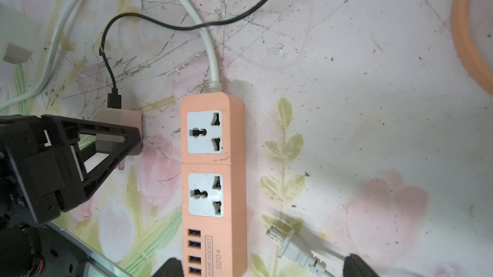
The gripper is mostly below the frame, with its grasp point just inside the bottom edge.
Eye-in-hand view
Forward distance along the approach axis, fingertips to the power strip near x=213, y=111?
approx. 111 millimetres
